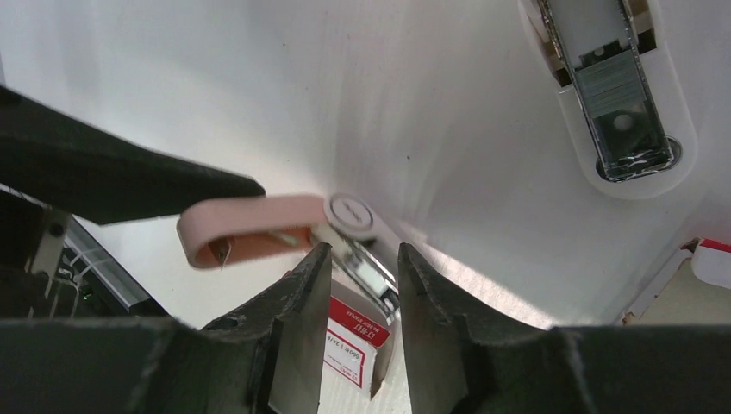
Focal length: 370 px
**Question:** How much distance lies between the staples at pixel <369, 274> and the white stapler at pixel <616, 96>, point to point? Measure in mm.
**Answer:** Approx. 108 millimeters.

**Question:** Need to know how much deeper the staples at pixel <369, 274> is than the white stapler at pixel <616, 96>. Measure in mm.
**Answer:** Approx. 65 millimeters.

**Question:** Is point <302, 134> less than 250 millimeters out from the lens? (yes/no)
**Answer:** Yes.

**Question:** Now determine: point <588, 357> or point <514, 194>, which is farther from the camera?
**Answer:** Point <514, 194>.

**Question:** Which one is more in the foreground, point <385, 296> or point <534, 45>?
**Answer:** Point <534, 45>.

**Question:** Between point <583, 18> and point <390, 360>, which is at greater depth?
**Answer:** Point <390, 360>.

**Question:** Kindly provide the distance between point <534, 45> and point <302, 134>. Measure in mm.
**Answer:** Approx. 110 millimeters.

